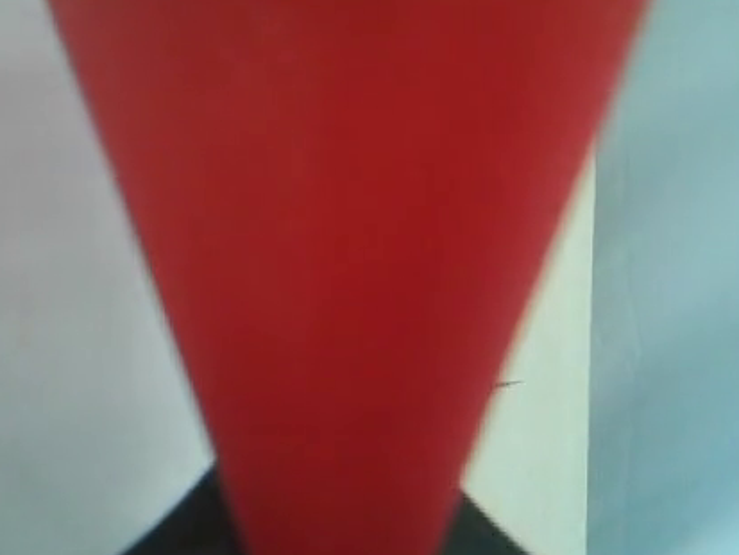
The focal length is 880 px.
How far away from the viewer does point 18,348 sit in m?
0.147

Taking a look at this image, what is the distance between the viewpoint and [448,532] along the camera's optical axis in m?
0.082

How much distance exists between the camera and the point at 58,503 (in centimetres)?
15.7

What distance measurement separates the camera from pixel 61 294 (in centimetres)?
15.4

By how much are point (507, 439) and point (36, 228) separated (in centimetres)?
21.0

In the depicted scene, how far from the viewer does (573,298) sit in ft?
1.171

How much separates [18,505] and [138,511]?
29 mm

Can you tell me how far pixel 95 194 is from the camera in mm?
158

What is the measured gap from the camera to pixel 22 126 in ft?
0.469

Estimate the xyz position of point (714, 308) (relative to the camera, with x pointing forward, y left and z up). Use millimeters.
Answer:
(703, -262, -23)

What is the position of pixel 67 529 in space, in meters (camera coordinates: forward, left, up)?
(0.159, 0.054, -0.045)

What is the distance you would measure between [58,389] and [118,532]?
0.034 meters

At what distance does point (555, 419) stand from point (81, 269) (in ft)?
0.788

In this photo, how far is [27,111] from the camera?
14.4 cm

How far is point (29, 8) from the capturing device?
0.465 feet

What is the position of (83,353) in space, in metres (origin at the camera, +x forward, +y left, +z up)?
(0.159, 0.052, -0.014)

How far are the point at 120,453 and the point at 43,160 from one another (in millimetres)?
59
